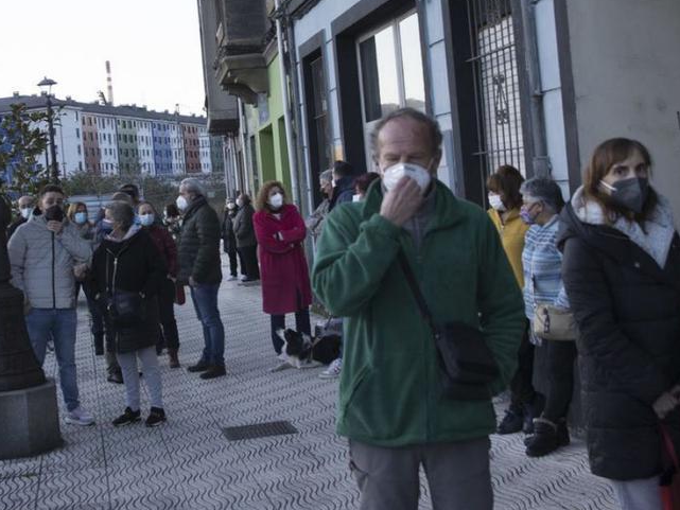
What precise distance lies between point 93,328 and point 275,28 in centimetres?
643

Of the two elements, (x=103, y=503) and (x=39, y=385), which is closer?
(x=103, y=503)

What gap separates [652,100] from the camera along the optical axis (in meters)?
7.89

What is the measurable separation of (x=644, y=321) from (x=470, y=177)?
6571mm

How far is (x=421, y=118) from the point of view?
3573mm

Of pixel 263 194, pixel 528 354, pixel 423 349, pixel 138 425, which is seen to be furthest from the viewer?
pixel 263 194

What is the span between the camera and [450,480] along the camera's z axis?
355cm

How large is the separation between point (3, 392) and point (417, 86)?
5373 mm

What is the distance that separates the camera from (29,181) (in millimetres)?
25672

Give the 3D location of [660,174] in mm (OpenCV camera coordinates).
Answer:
(2010, -506, 7854)

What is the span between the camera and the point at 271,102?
69.9 ft

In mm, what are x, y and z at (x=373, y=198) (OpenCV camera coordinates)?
(98, -162, 3606)

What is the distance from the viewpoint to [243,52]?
810 inches

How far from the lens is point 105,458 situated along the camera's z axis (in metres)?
8.22

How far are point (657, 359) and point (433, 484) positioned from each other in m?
0.92

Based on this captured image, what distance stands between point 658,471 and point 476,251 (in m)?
1.03

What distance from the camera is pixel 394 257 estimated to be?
134 inches

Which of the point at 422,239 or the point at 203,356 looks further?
the point at 203,356

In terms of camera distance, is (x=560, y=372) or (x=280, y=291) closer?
(x=560, y=372)

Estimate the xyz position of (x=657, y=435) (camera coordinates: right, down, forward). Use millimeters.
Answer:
(1023, 582, 4031)

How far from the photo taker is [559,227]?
429 cm

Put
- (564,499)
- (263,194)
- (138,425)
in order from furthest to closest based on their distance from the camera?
(263,194)
(138,425)
(564,499)

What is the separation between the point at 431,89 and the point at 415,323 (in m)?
7.52
